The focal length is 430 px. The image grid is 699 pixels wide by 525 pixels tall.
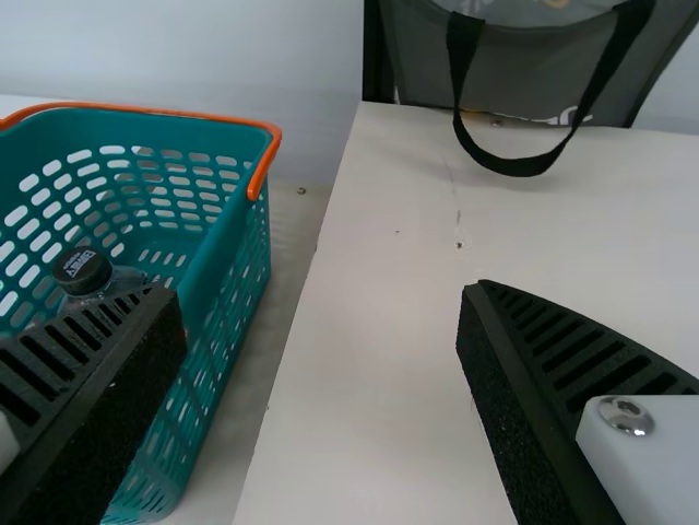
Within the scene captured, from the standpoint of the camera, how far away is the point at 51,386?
0.08 m

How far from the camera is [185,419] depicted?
1.129 ft

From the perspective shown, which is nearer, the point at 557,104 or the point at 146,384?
the point at 146,384

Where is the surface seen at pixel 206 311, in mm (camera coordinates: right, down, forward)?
(-110, 43, 329)

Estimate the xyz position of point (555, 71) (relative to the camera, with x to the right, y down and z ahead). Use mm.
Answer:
(180, -161, 369)

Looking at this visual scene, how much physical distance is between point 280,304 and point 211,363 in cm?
15.4

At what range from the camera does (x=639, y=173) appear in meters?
0.46

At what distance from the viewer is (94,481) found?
76mm

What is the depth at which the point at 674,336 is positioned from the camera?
0.33 m

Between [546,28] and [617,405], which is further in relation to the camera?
[546,28]

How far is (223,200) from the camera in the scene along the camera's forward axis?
51.5cm

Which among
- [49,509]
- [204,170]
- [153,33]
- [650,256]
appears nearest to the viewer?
[49,509]

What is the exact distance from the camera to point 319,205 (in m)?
0.63

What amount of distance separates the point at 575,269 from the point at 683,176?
202 mm

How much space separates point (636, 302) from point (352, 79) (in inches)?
21.56

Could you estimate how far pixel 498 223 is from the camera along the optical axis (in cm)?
40.7

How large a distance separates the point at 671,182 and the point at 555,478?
503mm

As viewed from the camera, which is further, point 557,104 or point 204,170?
point 204,170

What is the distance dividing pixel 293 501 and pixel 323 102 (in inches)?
25.79

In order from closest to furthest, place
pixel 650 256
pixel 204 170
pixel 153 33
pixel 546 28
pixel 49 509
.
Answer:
pixel 49 509 → pixel 546 28 → pixel 650 256 → pixel 204 170 → pixel 153 33

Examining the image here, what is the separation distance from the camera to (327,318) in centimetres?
34.0

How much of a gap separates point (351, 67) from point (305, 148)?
0.637 feet

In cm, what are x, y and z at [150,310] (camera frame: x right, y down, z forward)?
(-4.9, 1.3, 10.3)
